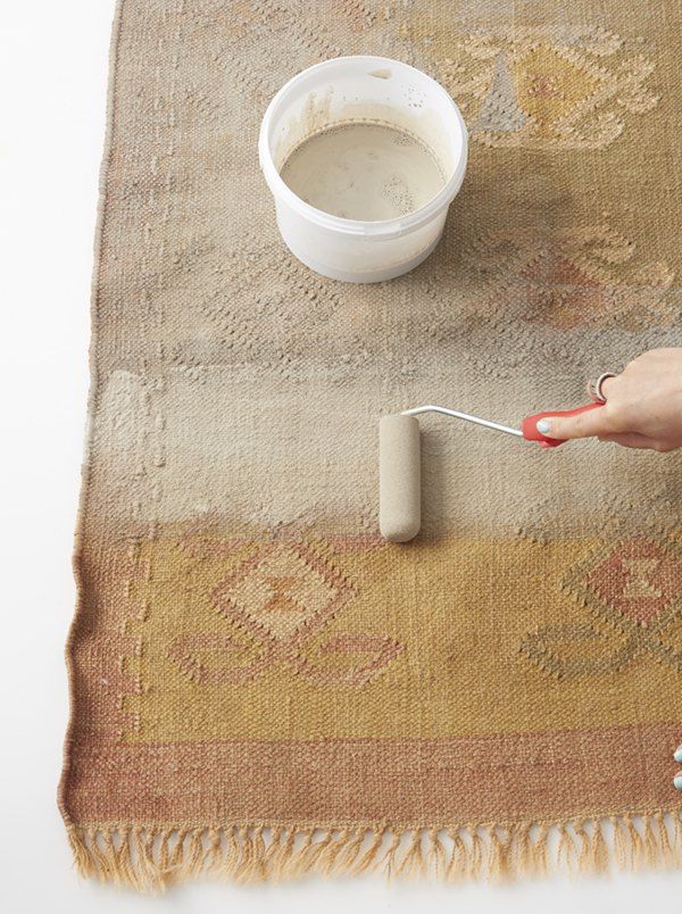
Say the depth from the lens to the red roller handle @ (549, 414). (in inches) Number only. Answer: 47.5
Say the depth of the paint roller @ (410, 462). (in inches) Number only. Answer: 50.3
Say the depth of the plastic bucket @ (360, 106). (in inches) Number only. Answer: 53.5
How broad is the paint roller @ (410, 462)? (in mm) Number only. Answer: 95
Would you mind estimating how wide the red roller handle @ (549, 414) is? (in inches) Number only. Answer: 1.1
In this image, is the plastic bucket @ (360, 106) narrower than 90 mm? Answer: no
